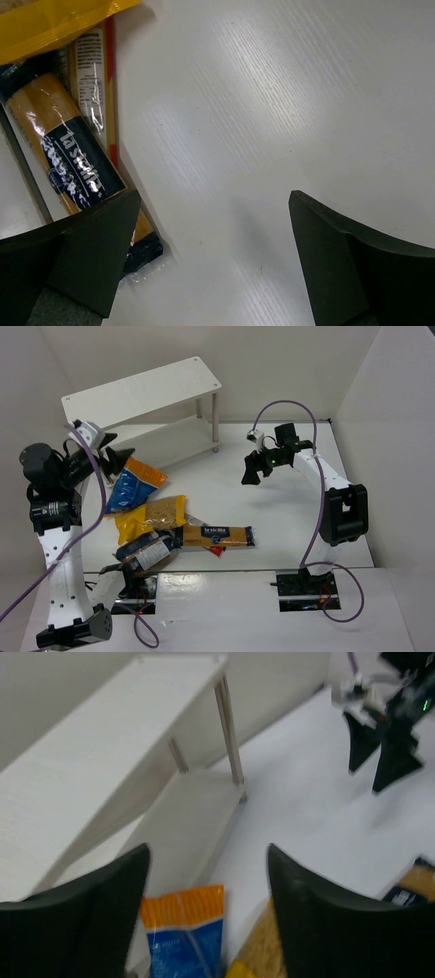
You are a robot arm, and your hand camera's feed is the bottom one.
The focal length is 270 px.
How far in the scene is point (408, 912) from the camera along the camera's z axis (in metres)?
0.038

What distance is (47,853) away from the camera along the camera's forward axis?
0.816ft

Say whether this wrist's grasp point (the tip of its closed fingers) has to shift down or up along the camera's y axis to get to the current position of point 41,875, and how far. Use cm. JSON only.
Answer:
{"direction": "down", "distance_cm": 3.5}

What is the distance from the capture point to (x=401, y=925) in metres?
0.039

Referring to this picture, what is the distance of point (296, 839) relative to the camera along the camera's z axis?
1.972 feet

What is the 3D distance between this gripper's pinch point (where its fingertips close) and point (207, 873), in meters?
0.460

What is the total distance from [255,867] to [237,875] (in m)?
0.042

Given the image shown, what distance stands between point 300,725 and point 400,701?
457mm

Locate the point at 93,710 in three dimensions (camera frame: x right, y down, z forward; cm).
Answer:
(-19.0, -16.3, 40.4)

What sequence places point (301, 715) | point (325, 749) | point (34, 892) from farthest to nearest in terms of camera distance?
point (301, 715) > point (325, 749) > point (34, 892)

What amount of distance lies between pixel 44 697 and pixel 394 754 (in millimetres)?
601

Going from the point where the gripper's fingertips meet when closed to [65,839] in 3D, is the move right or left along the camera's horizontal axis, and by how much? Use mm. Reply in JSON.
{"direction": "left", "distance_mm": 140}

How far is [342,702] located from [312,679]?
1.972ft

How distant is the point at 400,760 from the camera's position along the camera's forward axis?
40.8cm

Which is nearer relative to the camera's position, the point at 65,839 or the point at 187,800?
the point at 65,839

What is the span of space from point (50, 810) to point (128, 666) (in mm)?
333

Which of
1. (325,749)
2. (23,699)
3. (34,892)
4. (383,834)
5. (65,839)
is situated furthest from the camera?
(325,749)

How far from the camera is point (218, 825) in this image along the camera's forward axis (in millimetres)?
585

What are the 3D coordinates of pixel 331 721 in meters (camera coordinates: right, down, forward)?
(0.356, -0.298, 0.824)

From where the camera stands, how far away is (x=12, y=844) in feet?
0.876

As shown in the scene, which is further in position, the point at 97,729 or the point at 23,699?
the point at 23,699

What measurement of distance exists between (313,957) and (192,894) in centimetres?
43.0

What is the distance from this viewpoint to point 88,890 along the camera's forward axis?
0.081 metres

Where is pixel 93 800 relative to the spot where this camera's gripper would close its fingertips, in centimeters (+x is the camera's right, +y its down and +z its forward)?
(-12.4, -3.4, 13.0)

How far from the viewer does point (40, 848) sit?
0.254 m

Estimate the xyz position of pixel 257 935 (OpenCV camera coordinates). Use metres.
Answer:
(0.066, 0.195, 0.439)

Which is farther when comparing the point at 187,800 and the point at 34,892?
the point at 187,800
